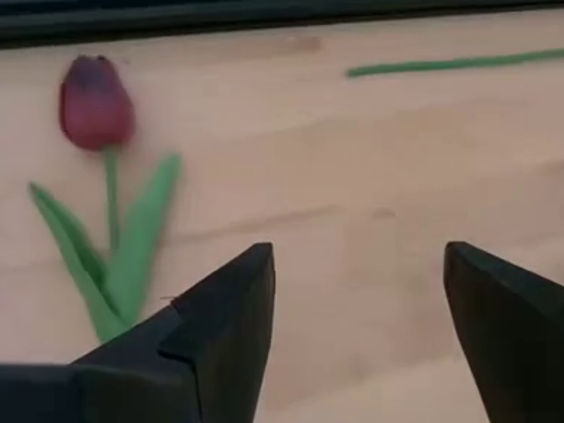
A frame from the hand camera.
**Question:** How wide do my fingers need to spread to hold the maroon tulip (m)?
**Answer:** Around 0.034 m, I'd say.

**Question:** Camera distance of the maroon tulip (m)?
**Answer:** 0.227 m from the camera.

